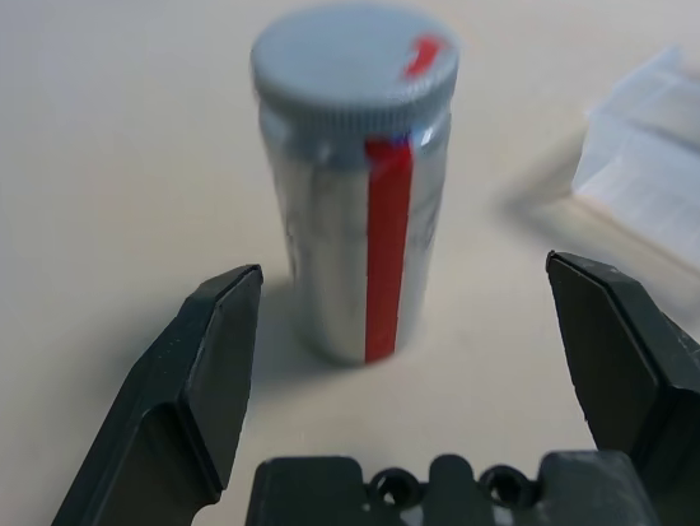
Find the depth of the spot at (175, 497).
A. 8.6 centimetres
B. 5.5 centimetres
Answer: A. 8.6 centimetres
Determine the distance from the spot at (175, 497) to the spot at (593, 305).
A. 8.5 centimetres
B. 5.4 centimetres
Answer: A. 8.5 centimetres
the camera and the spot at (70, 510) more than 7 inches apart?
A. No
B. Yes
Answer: A. No
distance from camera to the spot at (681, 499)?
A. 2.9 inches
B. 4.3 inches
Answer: A. 2.9 inches
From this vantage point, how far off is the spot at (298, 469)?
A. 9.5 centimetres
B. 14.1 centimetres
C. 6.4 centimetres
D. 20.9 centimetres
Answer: C. 6.4 centimetres
